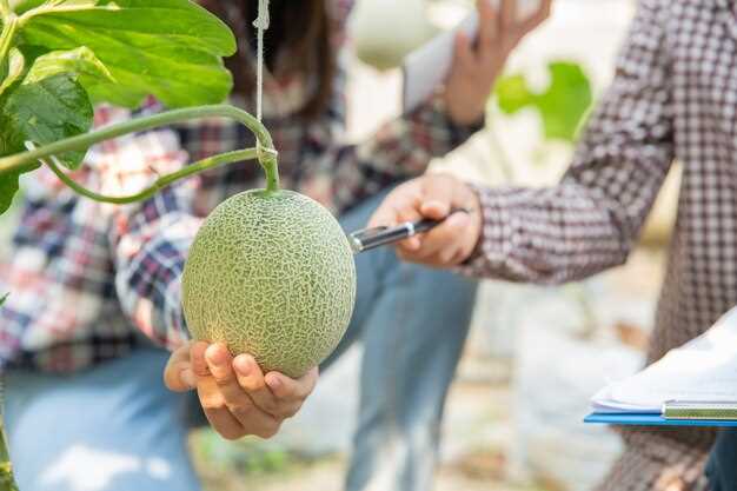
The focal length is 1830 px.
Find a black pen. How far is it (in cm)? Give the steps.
Location: (393, 233)
Edge pixels: (351, 244), (469, 212)
Apparent span = √((469 − 351)² + (244 − 212)²) = 122 px
True span ≈ 11.7 cm
Distance = focal length × true span ÷ apparent span = 1830 × 11.7 ÷ 122 = 175.5 cm
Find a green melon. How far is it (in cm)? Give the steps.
Location: (270, 280)
Edge pixels: (230, 198), (312, 365)
Apparent span = √((312 − 230)² + (365 − 198)²) = 186 px
True span ≈ 14.6 cm
Distance = focal length × true span ÷ apparent span = 1830 × 14.6 ÷ 186 = 143.6 cm
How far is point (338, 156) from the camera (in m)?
2.466
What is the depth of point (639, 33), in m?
2.017
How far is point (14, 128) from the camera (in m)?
1.412
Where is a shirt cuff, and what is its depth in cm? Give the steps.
Location: (490, 234)
Edge pixels: (482, 277), (497, 190)
Apparent span = √((497 − 482)² + (277 − 190)²) = 88 px
True span ≈ 9.2 cm
Distance = focal length × true span ÷ apparent span = 1830 × 9.2 ÷ 88 = 191.3 cm
